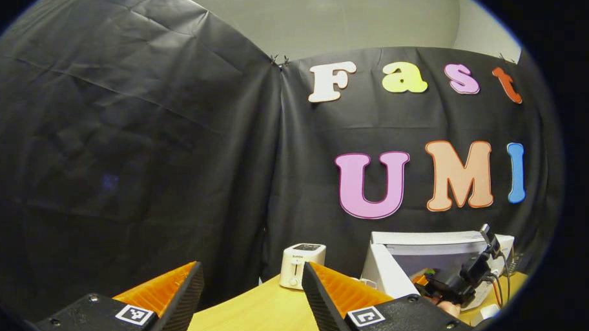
How far back from the lens is the surface at (288, 217)? It's 88.6 cm away.
The surface at (358, 208) — depth? Roughly 78.8 cm from the viewpoint.
Which sits further from the lens, the surface at (378, 39) or the surface at (195, 245)? The surface at (378, 39) is the more distant one.
I'd like to know the distance between the surface at (358, 208) and the surface at (172, 244). Somewhere around 68.0 cm.
What distance separates the surface at (86, 224) from the surface at (378, 39)? Somewhere around 173.0 cm.
Is the surface at (86, 224) or is the surface at (295, 51) the farther one from the camera? The surface at (295, 51), by depth.
What distance separates the surface at (172, 244) from the camera? Around 47.5 cm.
